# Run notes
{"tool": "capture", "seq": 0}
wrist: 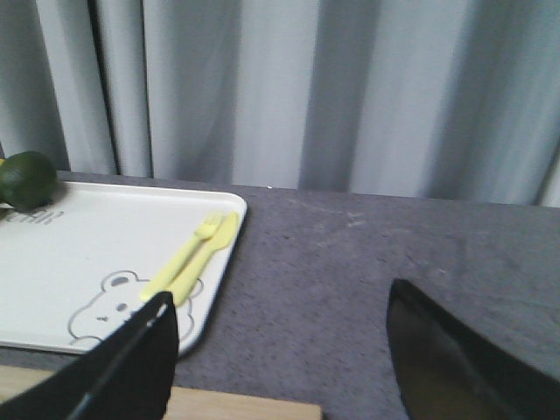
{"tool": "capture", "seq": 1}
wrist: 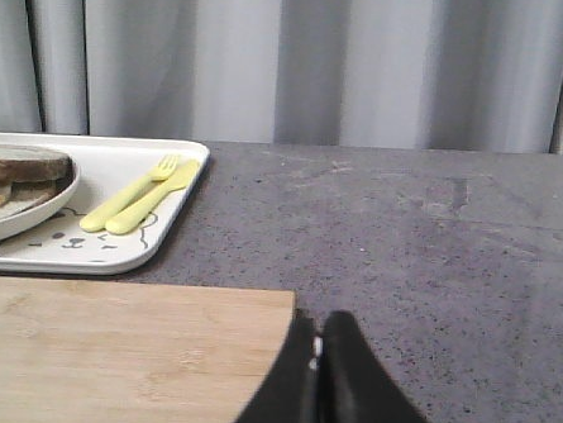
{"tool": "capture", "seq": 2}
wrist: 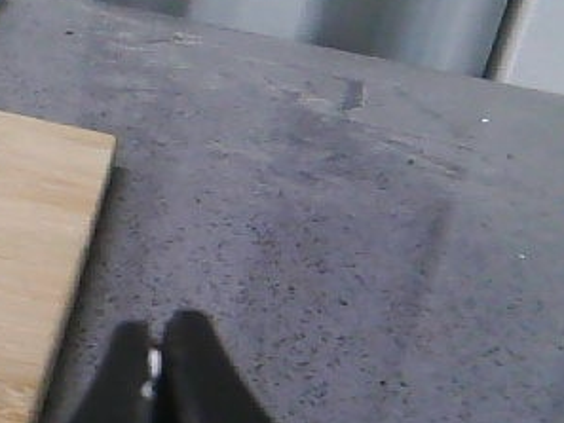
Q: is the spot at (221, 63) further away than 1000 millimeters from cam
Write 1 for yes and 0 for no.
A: 0
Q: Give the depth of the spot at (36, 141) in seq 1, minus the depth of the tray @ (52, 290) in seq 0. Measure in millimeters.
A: 268 millimeters
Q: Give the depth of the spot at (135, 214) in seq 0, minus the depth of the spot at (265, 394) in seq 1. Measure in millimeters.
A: 466 millimeters
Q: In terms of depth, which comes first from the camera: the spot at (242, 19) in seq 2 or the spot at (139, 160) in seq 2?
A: the spot at (139, 160) in seq 2
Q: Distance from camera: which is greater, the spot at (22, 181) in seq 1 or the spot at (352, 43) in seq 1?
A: the spot at (352, 43) in seq 1
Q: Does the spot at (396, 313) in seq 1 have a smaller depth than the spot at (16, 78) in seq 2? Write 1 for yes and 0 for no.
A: 1
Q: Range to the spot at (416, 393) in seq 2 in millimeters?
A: 329 millimeters
